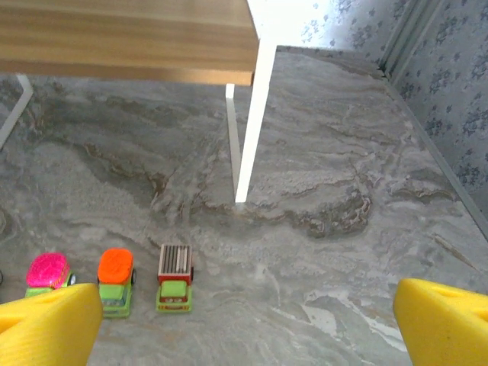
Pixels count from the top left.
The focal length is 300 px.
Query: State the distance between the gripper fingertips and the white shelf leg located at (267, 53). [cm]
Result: Approximately 17.5 centimetres.
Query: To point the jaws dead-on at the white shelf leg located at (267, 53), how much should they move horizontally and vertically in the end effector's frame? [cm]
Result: Right 1.5 centimetres; up 6.5 centimetres.
